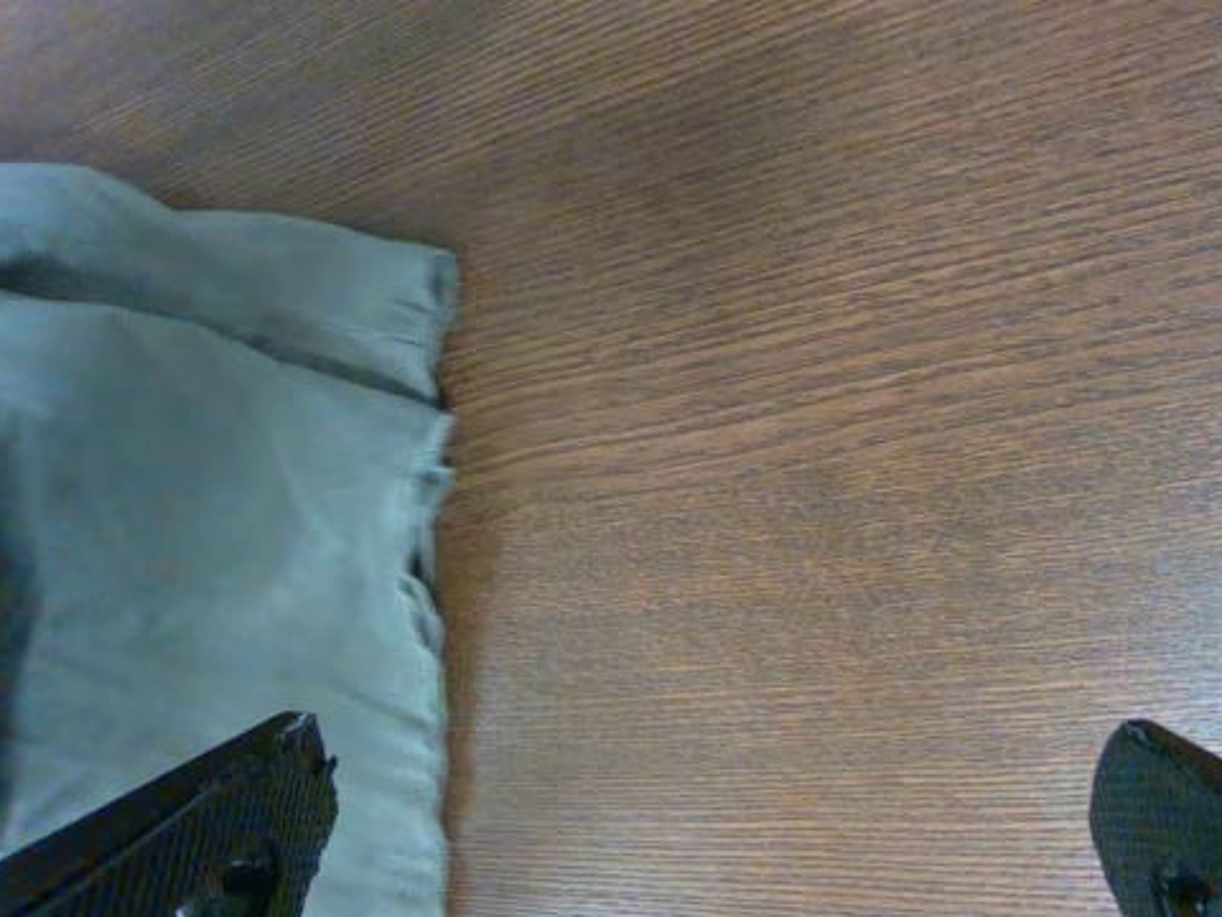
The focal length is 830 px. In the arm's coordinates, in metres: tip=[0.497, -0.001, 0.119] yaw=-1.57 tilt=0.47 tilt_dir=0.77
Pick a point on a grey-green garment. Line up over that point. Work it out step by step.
Grey-green garment: pixel (179, 424)
Going straight down, the gripper lands at: (879, 547)
Offset right in the picture: about -0.233 m
Offset up in the picture: about 0.027 m
Picture right, in the arm's axes = (cos(yaw), sin(yaw)) = (cos(-1.57), sin(-1.57)) = (0.001, -1.000)
Picture up, in the arm's axes = (-sin(yaw), cos(yaw)) = (1.000, 0.001)
Move = offset right * picture right + offset up * picture up = -0.233 * (0.001, -1.000) + 0.027 * (1.000, 0.001) = (0.027, 0.233) m
Target = tip + move = (0.497, -0.001) + (0.027, 0.233) = (0.524, 0.232) m
Distance to move = sqrt(0.027^2 + 0.233^2) = 0.235 m
Lined up before moving (within 0.02 m)? 0.235 >= 0.02, so no
